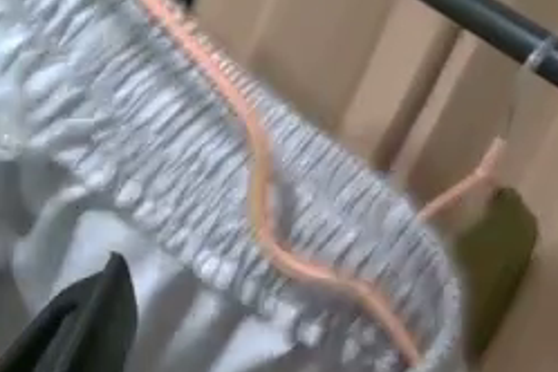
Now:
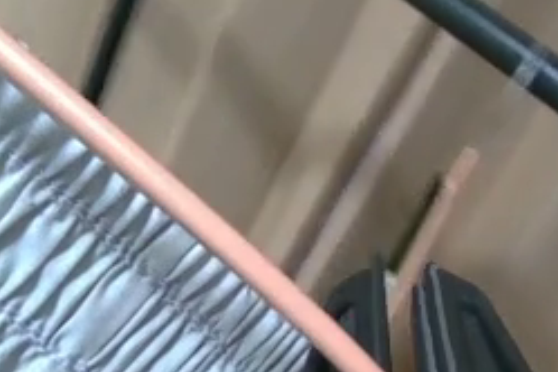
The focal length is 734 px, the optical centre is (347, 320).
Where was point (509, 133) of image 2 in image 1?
[531, 116]
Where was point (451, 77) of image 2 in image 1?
[477, 71]
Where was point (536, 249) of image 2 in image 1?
out of view
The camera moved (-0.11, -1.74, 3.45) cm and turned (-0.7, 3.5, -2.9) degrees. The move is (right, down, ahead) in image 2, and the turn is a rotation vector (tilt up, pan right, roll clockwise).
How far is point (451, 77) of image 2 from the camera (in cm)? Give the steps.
Match in image 1: (477, 71)
Lens distortion: small
Corrected for the turn = (477, 71) rotated by (0.7, -3.5, 2.9) degrees = (444, 69)
Parallax in y = 69 − 77 = -8 px, too small to triangulate
Estimated depth ≈ 54.5 cm
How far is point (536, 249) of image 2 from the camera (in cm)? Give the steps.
Match in image 1: out of view, so can't triangulate
Estimated depth ≈ 55.7 cm
